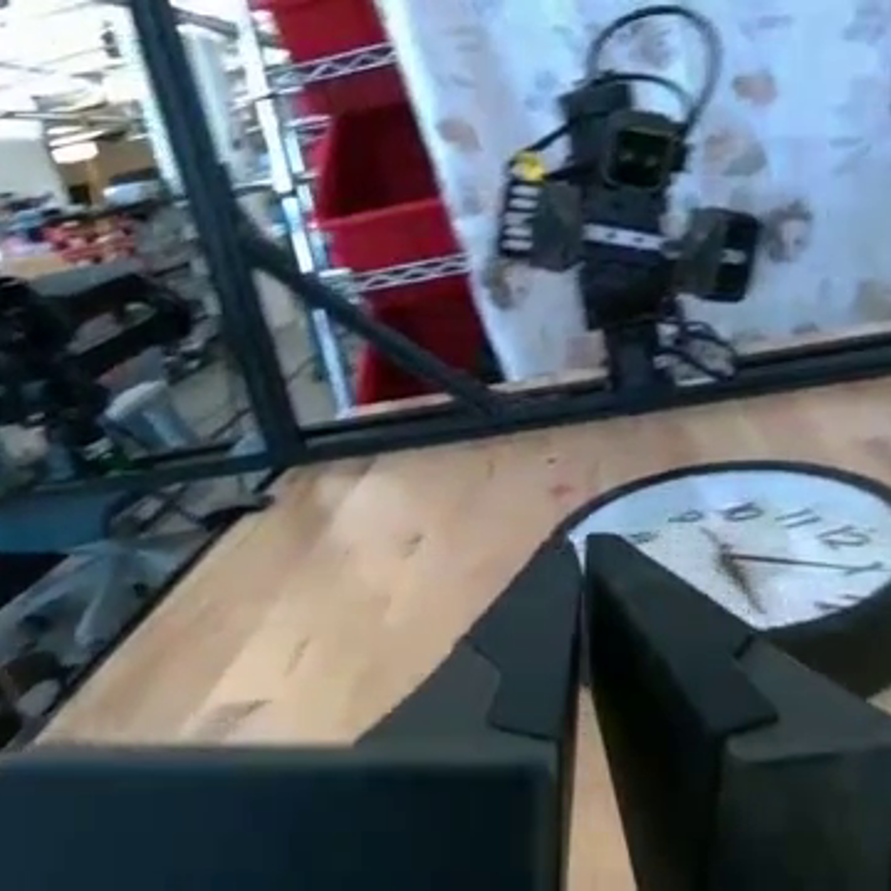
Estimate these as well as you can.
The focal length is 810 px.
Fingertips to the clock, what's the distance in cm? 35.6 centimeters.
